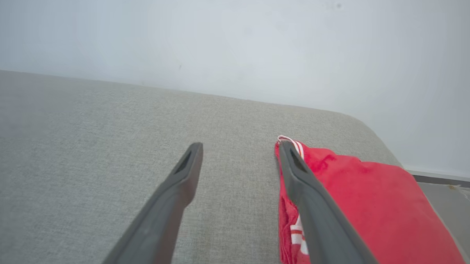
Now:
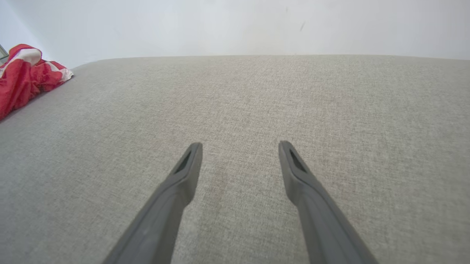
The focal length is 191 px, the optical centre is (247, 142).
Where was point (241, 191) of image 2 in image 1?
[75, 184]
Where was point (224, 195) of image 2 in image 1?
[64, 187]
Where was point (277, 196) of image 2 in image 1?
[97, 185]
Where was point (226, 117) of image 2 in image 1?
[80, 139]
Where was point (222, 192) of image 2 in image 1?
[63, 185]
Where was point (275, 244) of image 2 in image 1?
[86, 208]
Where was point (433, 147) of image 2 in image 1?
hidden
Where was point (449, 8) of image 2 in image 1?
[270, 70]
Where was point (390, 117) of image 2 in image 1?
[182, 141]
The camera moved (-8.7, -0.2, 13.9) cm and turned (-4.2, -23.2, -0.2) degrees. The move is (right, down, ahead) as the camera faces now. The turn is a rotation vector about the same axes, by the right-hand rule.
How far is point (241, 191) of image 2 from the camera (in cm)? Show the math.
In image 1: (75, 184)
Lens distortion: too large to triangulate
Depth ≈ 11.8 cm
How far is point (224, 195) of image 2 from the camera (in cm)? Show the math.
In image 1: (64, 187)
Lens distortion: too large to triangulate
Depth ≈ 11.8 cm
